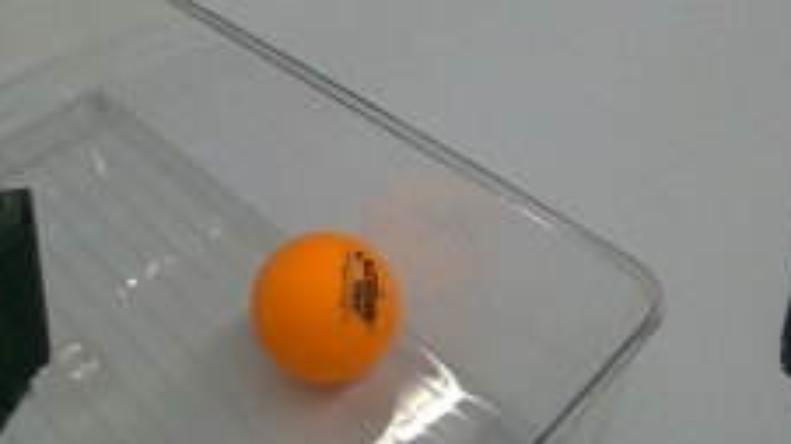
the ball camera distance ... 19.3 centimeters.
the bin camera distance ... 19.8 centimeters.
Euclidean the ball at (x=327, y=309)–the bin at (x=341, y=106) ... 5.2 centimeters.
the ball measured width ... 4.0 centimeters.
